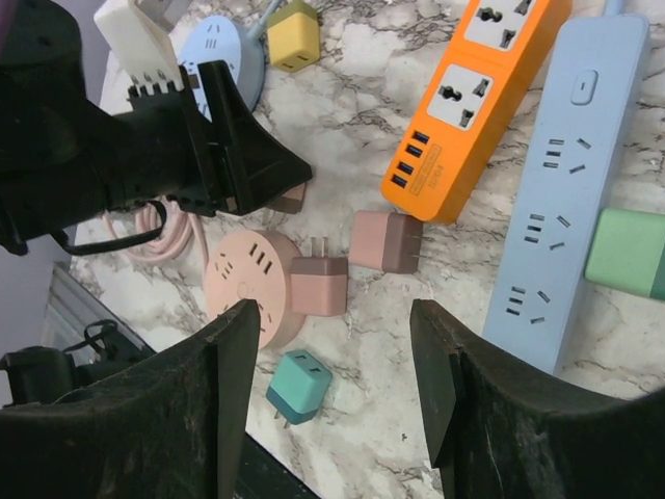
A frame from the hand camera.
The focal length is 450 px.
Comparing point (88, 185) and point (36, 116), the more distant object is point (88, 185).
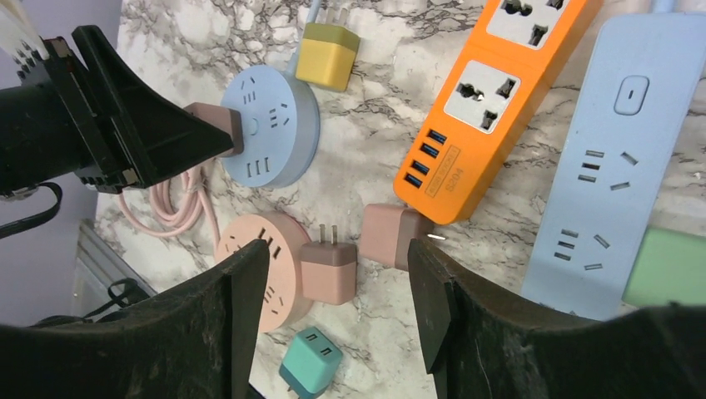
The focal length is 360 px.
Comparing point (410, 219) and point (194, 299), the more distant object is point (410, 219).
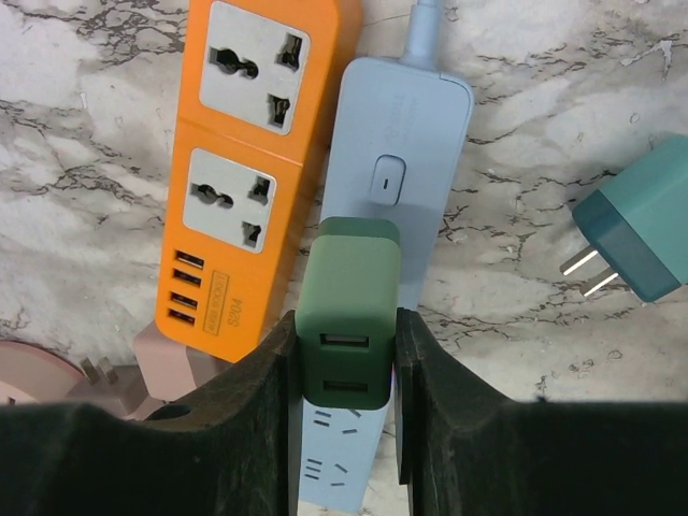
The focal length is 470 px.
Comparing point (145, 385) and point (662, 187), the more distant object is point (145, 385).
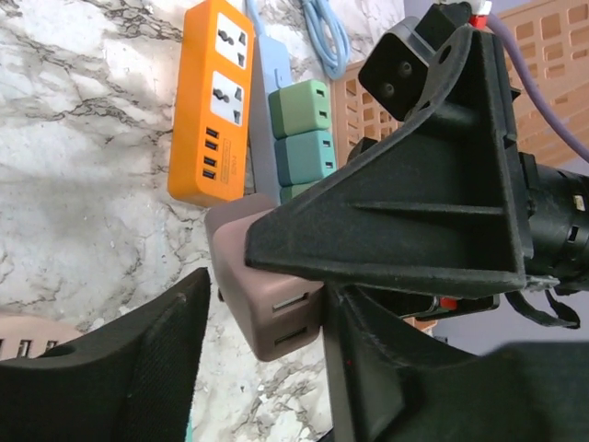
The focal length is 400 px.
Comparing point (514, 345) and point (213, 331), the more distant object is point (213, 331).
